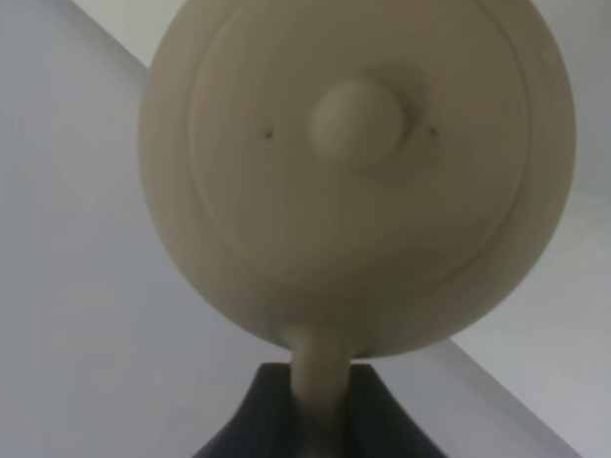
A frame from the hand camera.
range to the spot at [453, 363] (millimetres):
307
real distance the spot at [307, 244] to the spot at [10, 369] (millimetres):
286
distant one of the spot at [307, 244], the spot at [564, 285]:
spot at [564, 285]
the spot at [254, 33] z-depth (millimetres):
88
